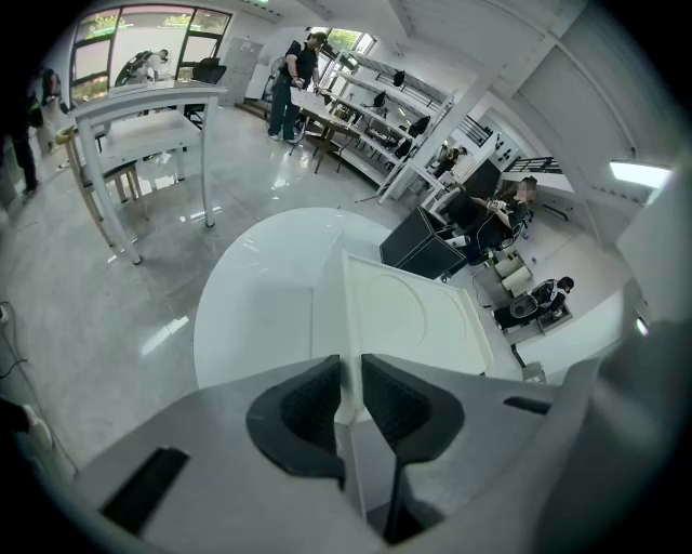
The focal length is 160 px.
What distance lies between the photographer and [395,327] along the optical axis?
0.150m

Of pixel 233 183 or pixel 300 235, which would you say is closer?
pixel 300 235

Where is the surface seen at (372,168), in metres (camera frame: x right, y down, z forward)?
(0.447, -2.020, 2.706)

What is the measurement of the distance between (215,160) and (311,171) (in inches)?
46.58

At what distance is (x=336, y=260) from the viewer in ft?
0.538

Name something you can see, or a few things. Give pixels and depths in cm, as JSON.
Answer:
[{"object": "white box", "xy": [406, 314], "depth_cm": 16.0}, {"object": "round counter", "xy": [250, 314], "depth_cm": 16.1}]

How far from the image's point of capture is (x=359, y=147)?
3.065 metres

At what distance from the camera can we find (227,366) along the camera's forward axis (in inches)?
4.83

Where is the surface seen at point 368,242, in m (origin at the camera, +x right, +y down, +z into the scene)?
(0.041, -0.071, 0.337)

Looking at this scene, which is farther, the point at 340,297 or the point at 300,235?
the point at 300,235

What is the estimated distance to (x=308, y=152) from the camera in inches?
89.73

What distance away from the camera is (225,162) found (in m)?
1.312

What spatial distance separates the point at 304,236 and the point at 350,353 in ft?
0.661

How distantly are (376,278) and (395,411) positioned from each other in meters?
0.117

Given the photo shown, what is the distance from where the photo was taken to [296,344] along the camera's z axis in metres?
0.170

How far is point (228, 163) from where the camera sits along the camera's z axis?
4.356ft

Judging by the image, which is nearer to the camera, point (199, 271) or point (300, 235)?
point (300, 235)

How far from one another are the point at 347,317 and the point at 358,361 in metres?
0.036
